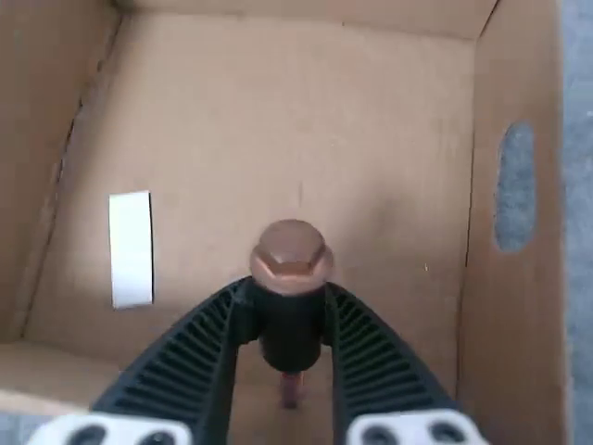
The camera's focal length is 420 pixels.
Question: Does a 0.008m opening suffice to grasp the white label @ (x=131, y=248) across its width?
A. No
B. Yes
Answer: A. No

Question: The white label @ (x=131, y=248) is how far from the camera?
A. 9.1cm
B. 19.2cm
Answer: B. 19.2cm

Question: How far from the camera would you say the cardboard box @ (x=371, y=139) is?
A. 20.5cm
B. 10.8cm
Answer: A. 20.5cm

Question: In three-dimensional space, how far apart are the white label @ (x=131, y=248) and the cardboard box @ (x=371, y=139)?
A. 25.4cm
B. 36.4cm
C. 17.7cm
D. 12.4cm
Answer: D. 12.4cm

